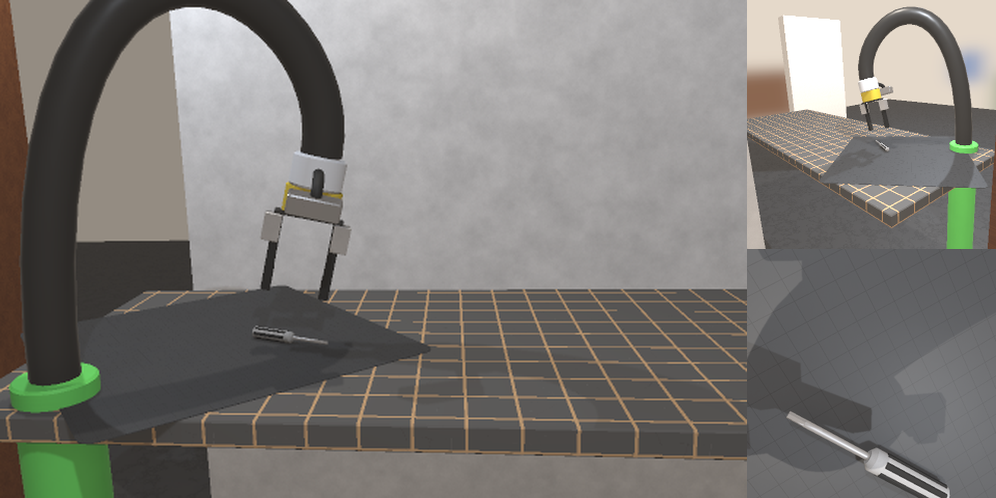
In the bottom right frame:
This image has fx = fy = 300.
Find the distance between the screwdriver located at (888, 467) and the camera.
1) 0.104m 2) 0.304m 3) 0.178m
3
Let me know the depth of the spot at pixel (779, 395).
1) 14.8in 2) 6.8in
2
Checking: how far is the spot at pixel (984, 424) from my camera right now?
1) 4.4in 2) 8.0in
2
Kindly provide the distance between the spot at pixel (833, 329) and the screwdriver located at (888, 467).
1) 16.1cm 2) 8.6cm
2
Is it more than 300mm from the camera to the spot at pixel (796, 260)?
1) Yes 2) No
2
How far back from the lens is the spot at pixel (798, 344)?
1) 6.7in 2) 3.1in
1
